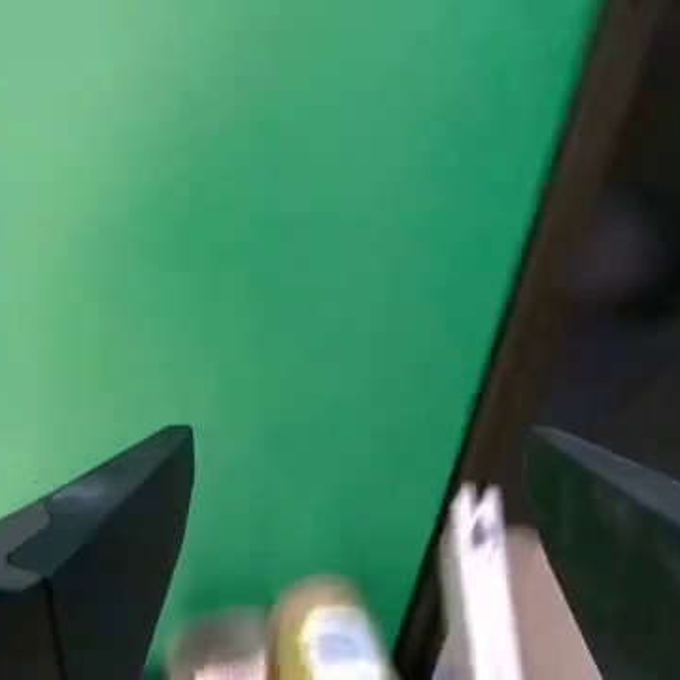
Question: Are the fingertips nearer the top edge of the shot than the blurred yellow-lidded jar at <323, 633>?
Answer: yes

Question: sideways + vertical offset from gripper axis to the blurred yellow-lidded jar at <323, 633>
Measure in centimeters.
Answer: 0.5 cm to the right; 13.4 cm down

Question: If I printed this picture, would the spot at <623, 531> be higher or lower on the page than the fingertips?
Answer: lower

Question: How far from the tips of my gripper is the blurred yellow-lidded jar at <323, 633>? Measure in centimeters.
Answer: 16.2 cm

